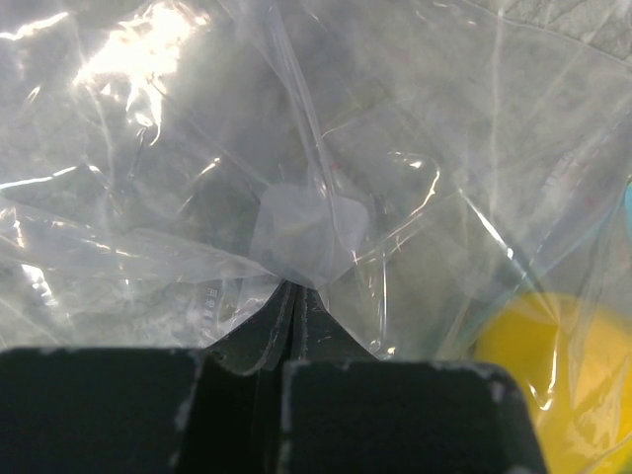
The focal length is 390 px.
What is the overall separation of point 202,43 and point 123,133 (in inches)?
1.42

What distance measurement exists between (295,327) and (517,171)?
10.5 centimetres

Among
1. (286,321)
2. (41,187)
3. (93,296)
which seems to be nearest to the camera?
(286,321)

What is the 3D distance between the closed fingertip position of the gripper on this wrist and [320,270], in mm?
10

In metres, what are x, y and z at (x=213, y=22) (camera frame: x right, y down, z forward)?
(-0.028, -0.060, 0.106)

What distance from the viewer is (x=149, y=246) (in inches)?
5.35

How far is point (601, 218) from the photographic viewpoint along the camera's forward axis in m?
0.161

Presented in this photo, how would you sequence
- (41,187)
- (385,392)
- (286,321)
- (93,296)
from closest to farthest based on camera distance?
(385,392) < (286,321) < (41,187) < (93,296)

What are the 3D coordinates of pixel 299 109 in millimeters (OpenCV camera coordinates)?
(-5, -41, 121)

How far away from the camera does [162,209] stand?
130 millimetres

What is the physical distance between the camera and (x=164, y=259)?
0.457 ft

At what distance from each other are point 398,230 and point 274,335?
0.077 metres

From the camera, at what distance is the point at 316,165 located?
0.428 feet

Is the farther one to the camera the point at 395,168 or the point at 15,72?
the point at 395,168

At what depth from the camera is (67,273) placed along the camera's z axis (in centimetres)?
13.6

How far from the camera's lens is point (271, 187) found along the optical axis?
0.433ft

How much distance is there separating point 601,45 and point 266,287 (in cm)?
14.2

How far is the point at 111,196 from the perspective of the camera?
0.410 ft

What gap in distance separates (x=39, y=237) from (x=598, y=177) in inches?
8.15

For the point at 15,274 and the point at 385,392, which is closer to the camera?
the point at 385,392

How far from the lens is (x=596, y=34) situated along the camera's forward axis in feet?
0.404

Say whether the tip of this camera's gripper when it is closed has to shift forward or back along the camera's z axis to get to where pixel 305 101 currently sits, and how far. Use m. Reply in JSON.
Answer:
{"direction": "back", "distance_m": 0.029}

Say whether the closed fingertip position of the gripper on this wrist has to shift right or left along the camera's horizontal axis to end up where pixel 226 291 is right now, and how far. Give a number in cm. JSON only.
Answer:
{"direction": "left", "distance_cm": 2.8}

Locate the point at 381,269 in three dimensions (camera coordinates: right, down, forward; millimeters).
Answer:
(27, 12, 156)

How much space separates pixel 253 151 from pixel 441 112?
0.064 meters

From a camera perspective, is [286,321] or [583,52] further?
[583,52]

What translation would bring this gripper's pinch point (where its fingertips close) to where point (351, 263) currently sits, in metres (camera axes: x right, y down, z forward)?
(0.020, -0.008, 0.002)
